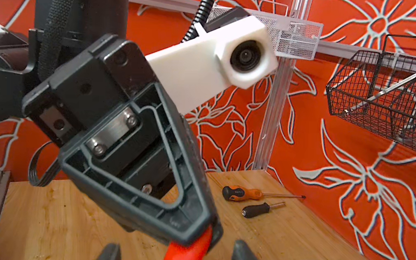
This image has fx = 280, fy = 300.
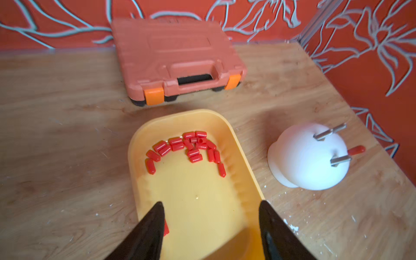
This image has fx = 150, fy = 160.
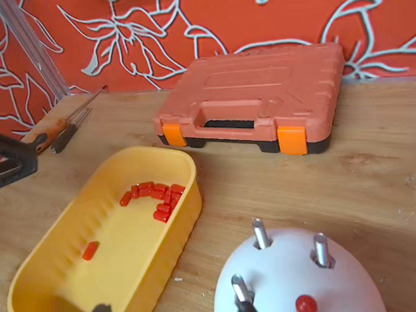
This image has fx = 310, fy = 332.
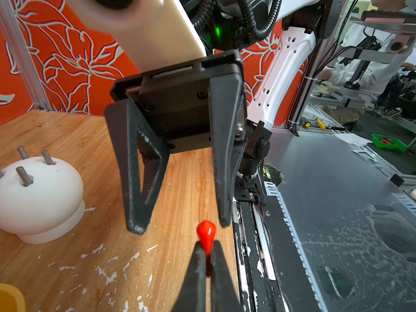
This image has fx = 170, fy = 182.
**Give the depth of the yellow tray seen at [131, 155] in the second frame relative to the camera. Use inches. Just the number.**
7.8

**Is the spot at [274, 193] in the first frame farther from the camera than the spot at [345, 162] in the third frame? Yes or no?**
Yes.

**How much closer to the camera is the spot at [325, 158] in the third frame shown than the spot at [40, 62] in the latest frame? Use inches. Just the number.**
8.3

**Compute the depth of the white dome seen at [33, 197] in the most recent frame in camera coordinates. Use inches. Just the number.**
10.2

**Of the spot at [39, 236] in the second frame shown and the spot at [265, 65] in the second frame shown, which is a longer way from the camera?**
spot at [265, 65] in the second frame shown

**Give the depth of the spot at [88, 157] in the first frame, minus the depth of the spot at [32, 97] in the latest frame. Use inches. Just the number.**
-21.3

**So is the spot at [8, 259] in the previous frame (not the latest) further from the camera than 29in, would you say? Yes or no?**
No.

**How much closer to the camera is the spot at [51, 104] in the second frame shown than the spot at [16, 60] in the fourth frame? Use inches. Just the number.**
13.8

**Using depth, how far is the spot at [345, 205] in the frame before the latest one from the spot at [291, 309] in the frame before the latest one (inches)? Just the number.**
8.1

